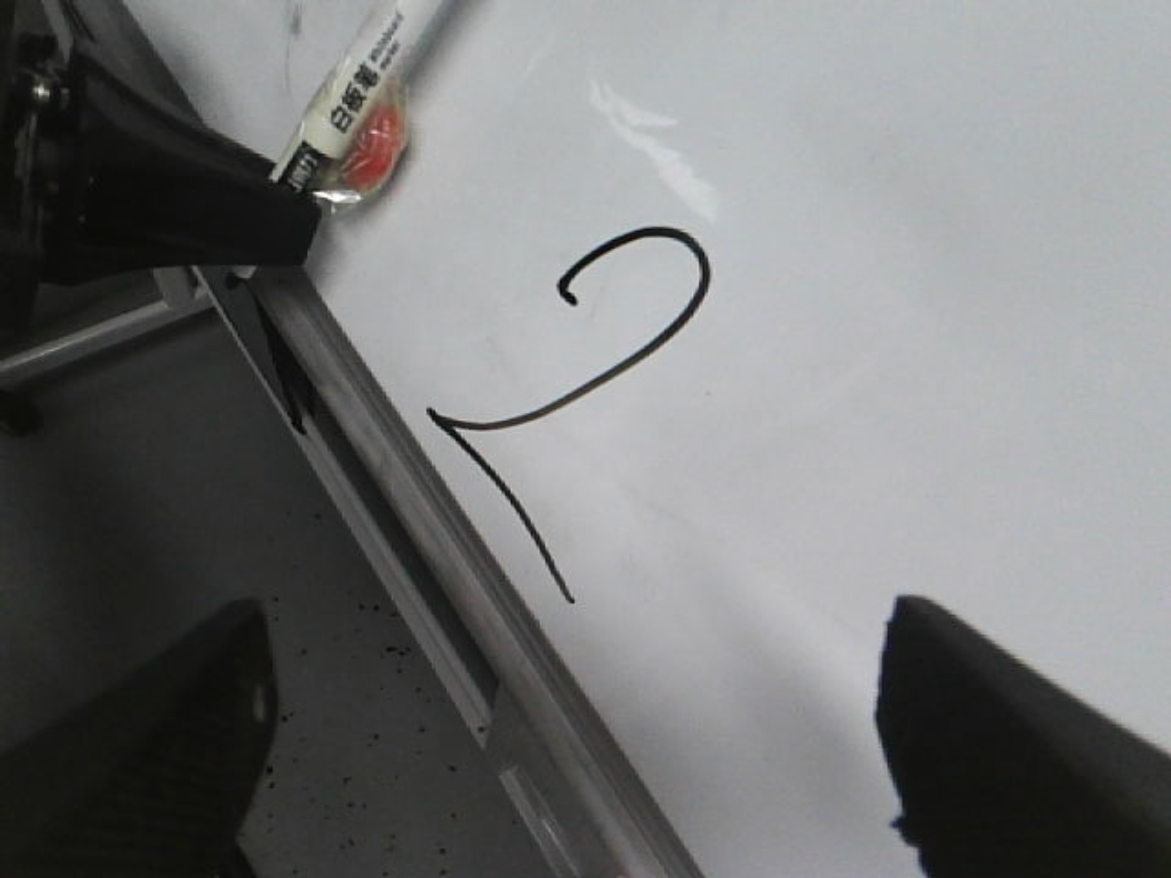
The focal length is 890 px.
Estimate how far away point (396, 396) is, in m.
0.290
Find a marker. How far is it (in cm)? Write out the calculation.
Position in the image: (379, 53)
Edges: (332, 73), (376, 102)
Size in the image = √((376 - 332)² + (102 - 73)²) = 53 px
True size ≈ 1.6 cm
Depth = focal length × true size / size in the image = 890 × 1.6 / 53 = 26.9 cm
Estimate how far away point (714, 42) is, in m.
0.238
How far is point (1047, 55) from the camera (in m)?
0.198
